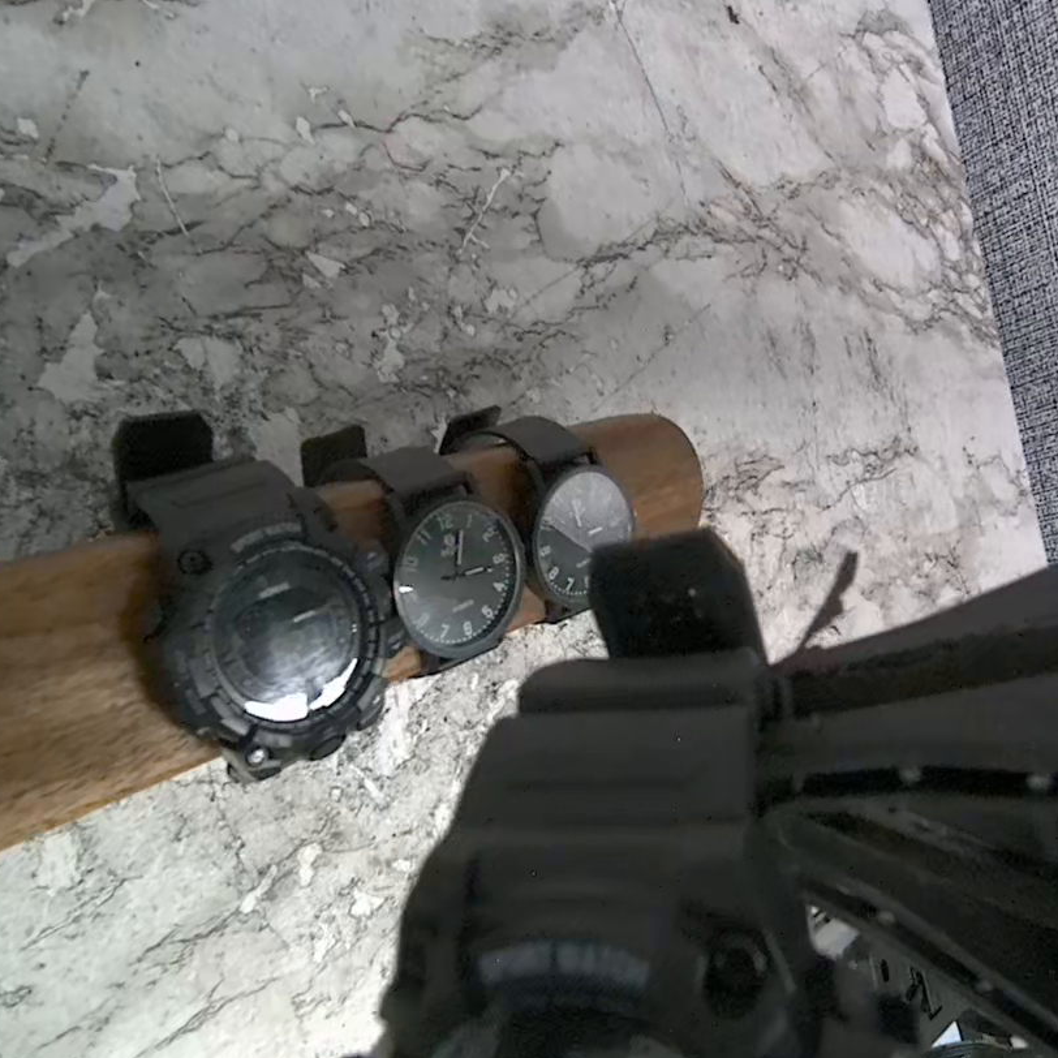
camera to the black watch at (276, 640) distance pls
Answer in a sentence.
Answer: Along the camera's viewing axis, the black watch at (276, 640) is 18.4 cm out.
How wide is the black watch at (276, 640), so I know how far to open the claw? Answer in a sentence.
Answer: The physical width of the black watch at (276, 640) comes out to 4.6 cm.
